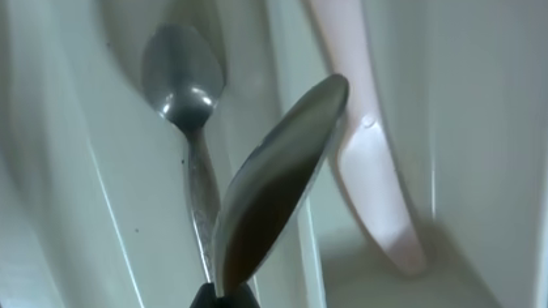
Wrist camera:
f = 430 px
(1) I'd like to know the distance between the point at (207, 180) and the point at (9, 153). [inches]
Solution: 3 inches
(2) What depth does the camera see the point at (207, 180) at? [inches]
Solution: 7 inches
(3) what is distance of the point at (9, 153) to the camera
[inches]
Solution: 6 inches
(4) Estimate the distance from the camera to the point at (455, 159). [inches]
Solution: 7 inches
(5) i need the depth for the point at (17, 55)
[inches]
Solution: 5 inches
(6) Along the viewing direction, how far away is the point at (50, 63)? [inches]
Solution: 6 inches
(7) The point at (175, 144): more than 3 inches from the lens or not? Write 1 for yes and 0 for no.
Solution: 1
